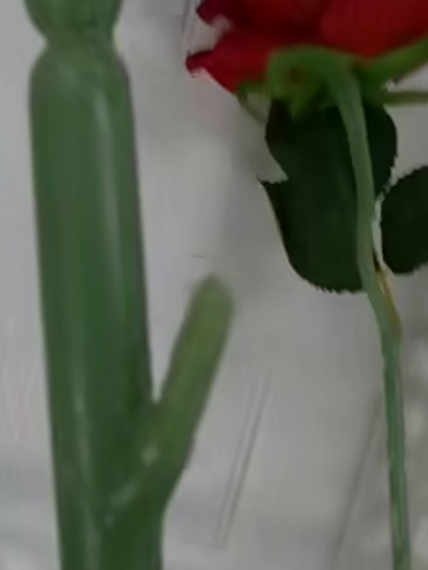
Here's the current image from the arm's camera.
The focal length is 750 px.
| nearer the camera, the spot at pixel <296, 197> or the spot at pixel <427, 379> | spot at pixel <296, 197> |
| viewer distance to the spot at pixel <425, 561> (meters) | 0.29 |
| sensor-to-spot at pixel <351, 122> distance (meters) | 0.24 |
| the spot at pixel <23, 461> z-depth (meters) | 0.28 |
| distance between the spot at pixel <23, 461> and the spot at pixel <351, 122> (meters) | 0.17 |
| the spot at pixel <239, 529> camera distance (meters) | 0.30 |
